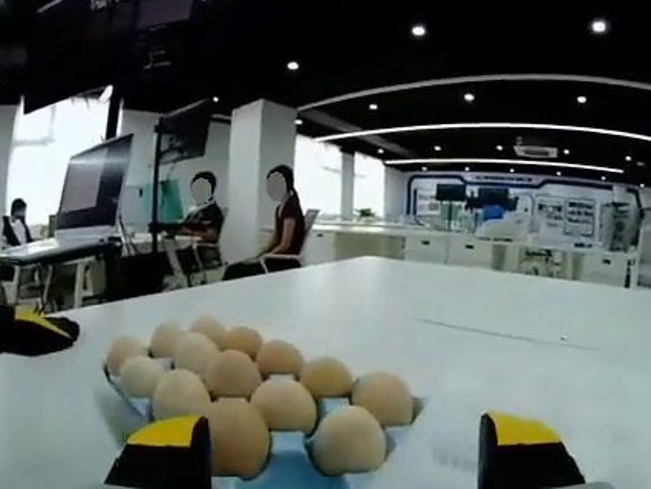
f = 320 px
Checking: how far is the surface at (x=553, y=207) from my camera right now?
493.3 cm
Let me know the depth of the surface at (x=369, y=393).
19.0 cm
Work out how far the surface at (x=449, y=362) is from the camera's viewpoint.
32.7 cm
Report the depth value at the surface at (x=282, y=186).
242.3 cm
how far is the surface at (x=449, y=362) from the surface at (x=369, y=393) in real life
18.1 cm
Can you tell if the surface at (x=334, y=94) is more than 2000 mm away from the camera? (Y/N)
Y
